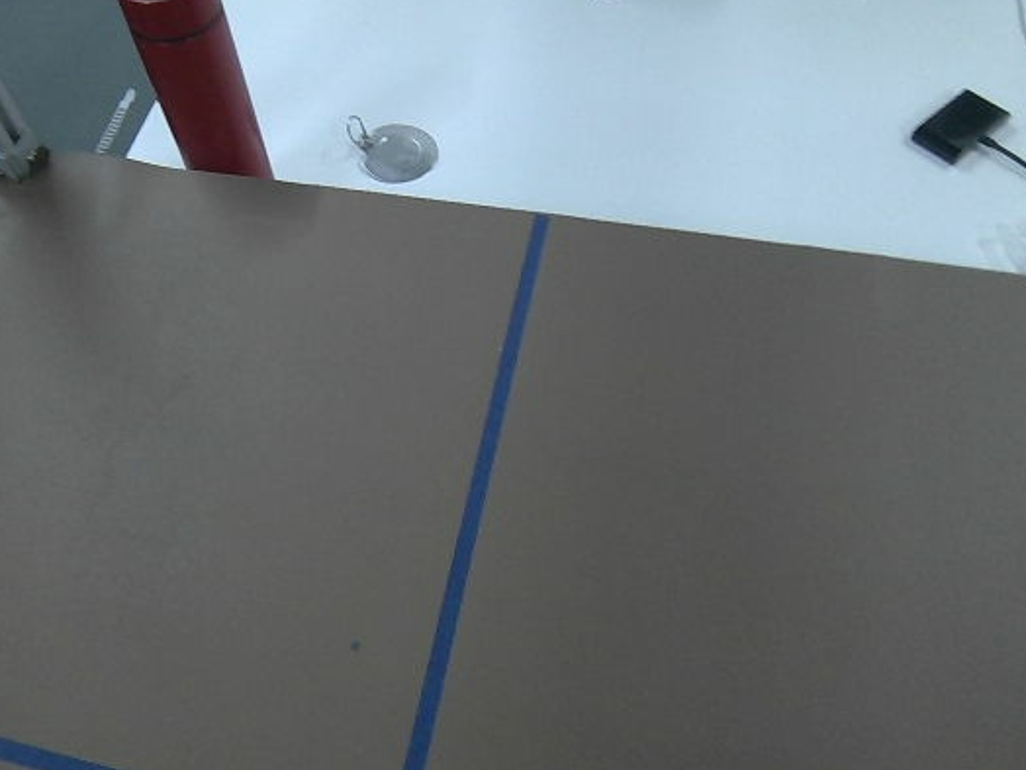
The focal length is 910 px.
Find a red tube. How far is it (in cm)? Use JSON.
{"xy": [190, 65], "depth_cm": 59.7}
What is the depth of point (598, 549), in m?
0.484
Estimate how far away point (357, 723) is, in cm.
45.1
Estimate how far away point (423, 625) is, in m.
0.472
